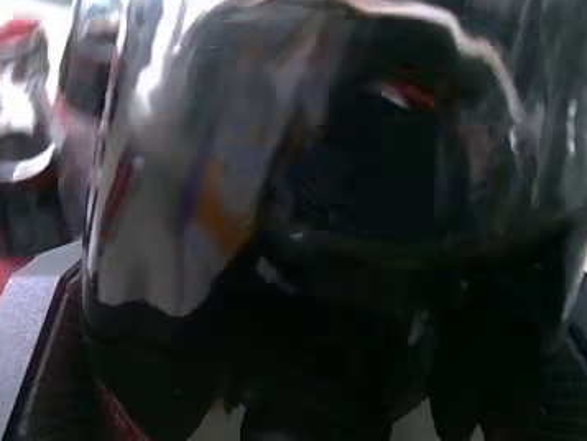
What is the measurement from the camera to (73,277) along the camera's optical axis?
0.077 metres

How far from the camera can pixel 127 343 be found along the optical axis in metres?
0.066

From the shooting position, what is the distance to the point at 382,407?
2.50 inches

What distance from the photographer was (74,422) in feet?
0.237

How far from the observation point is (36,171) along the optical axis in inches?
8.14

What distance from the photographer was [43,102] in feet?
0.657

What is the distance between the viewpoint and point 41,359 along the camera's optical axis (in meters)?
0.065

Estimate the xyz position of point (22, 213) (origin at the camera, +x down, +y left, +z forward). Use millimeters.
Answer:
(-2, 92, 211)

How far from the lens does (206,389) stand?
0.064 m

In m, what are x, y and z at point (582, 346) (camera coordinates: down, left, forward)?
(0.013, -0.030, 0.072)

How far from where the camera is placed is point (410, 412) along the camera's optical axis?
65 millimetres
